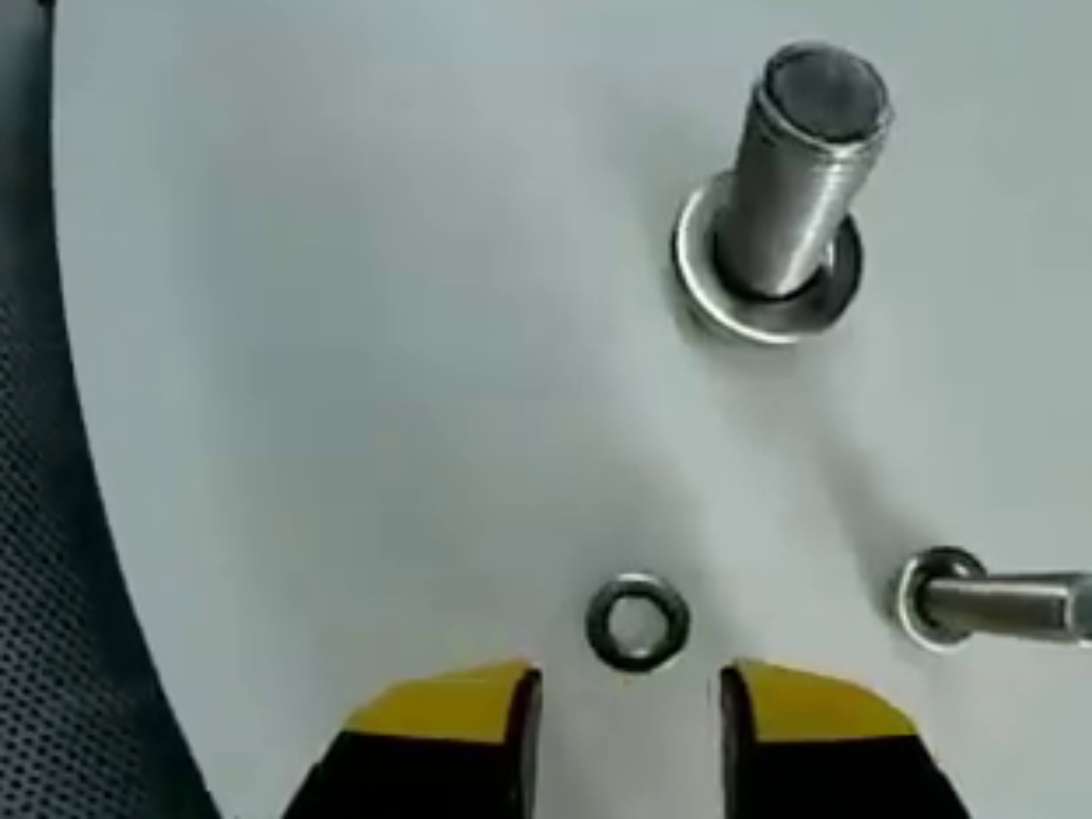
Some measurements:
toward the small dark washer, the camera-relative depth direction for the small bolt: farther
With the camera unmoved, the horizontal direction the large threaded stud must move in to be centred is left.
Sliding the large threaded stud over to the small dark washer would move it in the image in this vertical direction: down.
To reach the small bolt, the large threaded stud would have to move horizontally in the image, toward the right.
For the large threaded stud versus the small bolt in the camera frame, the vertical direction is up.
